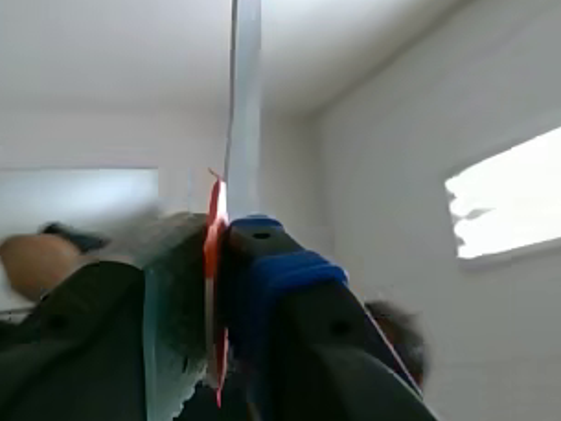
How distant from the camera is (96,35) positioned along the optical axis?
197.2cm

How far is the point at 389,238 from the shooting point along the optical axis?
93.04 inches

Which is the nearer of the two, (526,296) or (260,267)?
(260,267)

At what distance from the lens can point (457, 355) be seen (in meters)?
2.073

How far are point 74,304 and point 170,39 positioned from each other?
79.40 inches

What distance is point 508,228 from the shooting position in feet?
6.112

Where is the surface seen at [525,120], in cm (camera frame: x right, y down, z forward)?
(61.1, -22.5, 179.2)

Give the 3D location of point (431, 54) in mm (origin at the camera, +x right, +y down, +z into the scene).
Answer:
(442, -457, 2108)

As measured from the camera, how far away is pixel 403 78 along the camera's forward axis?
7.340 ft

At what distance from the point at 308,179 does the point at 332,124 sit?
0.744 ft

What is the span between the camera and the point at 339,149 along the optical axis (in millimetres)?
2616

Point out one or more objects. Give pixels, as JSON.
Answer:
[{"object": "paddle", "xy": [243, 61]}]

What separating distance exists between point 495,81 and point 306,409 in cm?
191.5

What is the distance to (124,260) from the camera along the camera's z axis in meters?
0.100

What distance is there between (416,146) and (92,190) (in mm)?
1116

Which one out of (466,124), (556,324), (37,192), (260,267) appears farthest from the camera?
(37,192)

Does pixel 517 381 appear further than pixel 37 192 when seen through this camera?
No

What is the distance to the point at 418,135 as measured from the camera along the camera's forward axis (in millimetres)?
2185
